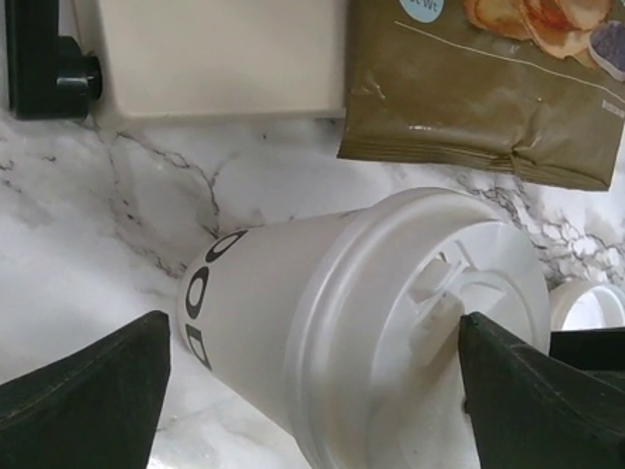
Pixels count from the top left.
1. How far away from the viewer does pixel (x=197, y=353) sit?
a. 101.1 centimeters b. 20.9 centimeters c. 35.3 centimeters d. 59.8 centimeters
b
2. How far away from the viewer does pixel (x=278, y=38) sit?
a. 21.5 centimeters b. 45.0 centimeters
a
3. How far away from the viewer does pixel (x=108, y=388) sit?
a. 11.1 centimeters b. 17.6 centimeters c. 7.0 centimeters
a
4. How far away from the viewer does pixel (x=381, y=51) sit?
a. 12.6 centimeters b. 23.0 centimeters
b
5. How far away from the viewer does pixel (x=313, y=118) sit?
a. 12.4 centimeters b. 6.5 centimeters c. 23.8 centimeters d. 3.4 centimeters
c
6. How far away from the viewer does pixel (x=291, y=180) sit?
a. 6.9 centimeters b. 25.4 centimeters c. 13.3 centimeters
b
